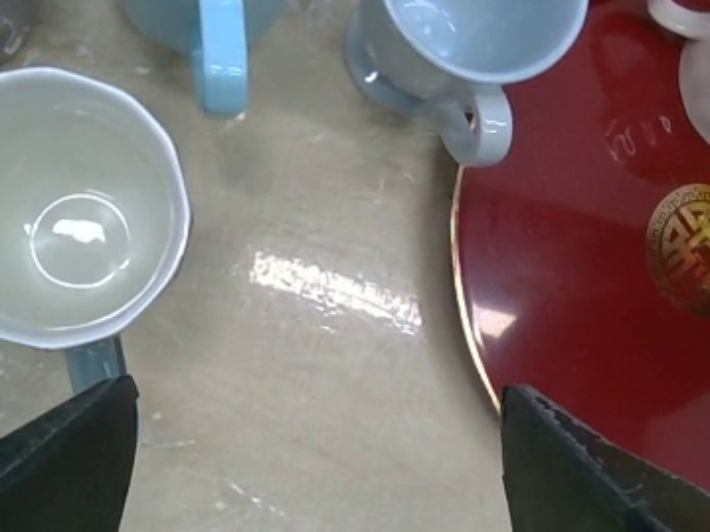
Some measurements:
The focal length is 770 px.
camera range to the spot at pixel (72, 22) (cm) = 34
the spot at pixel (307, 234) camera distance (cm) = 36
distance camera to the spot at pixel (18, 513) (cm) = 9
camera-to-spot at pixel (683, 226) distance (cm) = 40
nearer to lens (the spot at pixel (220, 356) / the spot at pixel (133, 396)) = spot at pixel (133, 396)
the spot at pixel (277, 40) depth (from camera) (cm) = 36
